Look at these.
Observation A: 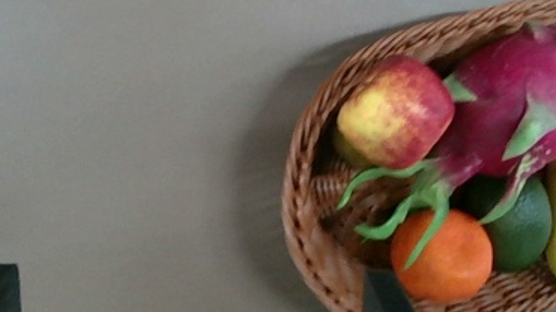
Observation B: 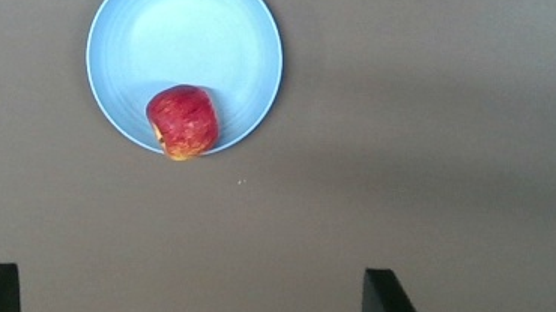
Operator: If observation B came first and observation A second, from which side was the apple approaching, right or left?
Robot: Left
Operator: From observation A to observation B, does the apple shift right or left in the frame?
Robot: Left
